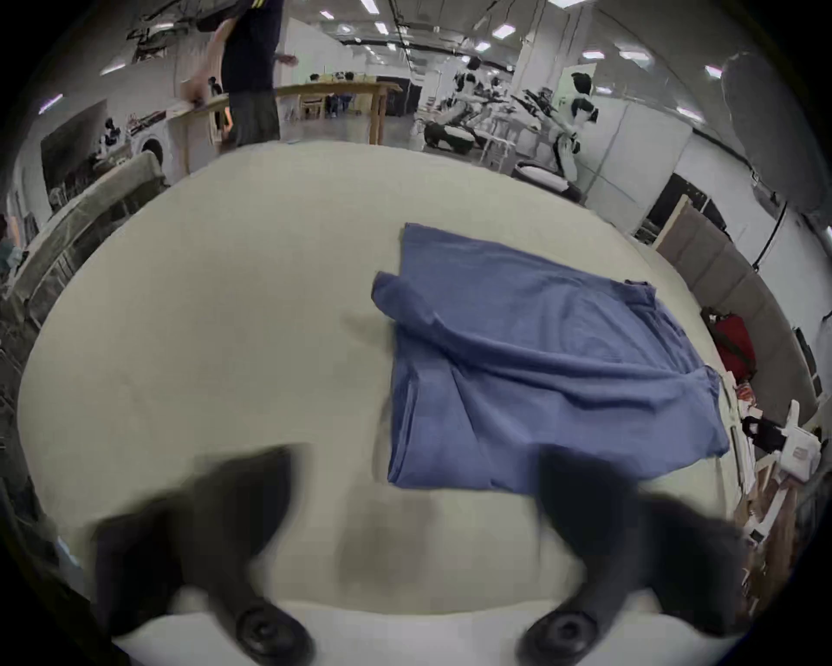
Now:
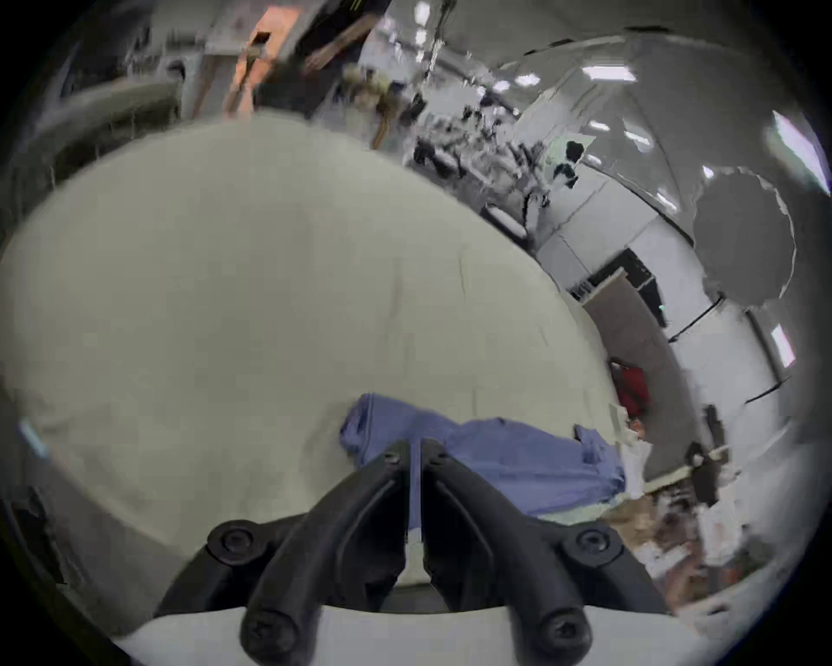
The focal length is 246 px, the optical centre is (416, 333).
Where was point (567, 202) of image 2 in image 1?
[597, 139]
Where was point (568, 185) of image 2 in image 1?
[591, 120]
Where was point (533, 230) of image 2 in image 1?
[574, 179]
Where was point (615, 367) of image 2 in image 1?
[712, 320]
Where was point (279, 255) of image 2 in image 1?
[200, 338]
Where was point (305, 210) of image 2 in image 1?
[245, 254]
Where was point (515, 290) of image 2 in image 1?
[581, 258]
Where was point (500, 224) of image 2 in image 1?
[538, 183]
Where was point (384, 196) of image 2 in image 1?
[367, 190]
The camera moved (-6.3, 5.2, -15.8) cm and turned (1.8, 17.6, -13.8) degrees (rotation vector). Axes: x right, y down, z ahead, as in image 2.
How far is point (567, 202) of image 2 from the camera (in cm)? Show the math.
Same point in image 1: (597, 139)
Lens distortion: too large to triangulate
Estimated depth: about 292.7 cm
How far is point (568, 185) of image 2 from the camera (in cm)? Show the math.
Same point in image 1: (591, 120)
Lens distortion: too large to triangulate
Estimated depth: about 197.3 cm
